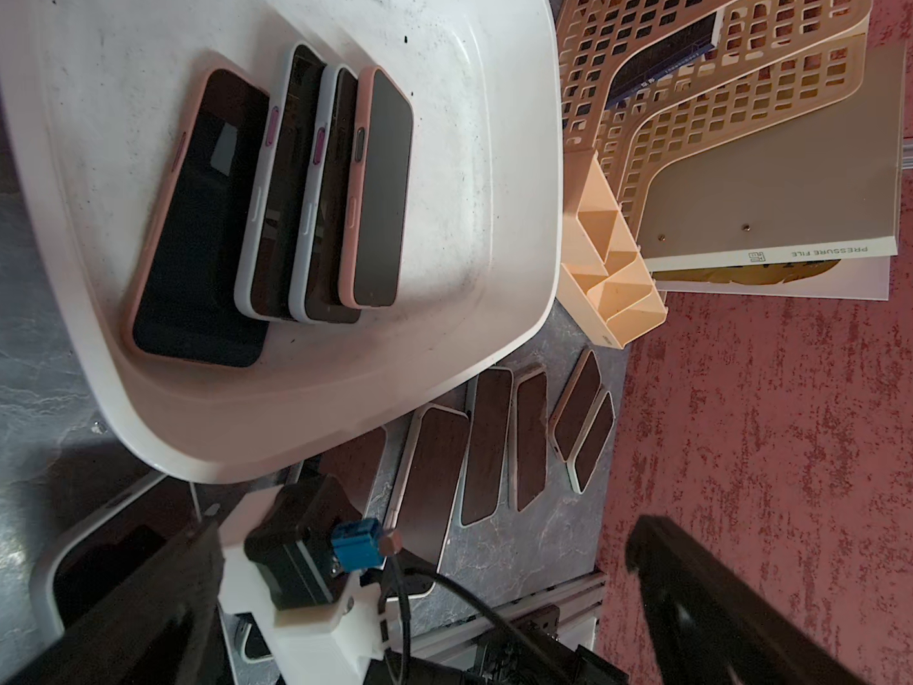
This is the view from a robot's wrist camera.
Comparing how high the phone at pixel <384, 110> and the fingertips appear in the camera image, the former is higher.
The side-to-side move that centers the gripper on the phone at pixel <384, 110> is 3.0 centimetres to the left.
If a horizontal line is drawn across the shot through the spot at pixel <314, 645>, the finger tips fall above it.
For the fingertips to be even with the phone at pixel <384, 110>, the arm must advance 25.1 centimetres.
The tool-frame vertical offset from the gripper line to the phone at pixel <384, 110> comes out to 5.9 centimetres up.
